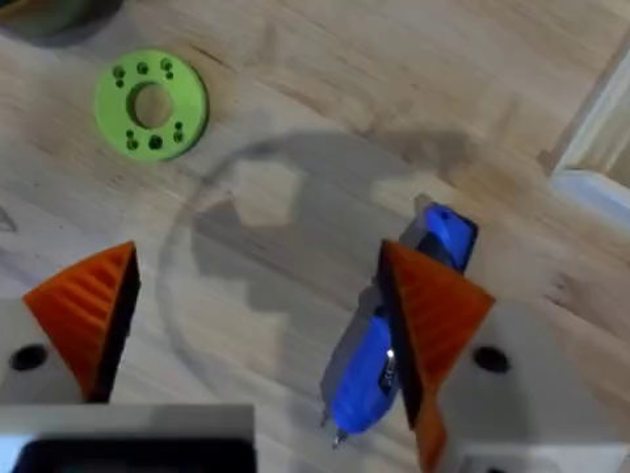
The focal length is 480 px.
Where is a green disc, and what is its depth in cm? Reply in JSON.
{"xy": [143, 67], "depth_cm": 38.7}
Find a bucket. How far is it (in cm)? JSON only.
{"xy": [33, 19], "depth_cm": 32.8}
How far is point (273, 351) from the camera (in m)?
0.430
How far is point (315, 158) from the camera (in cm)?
40.7
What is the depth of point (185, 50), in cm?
39.6
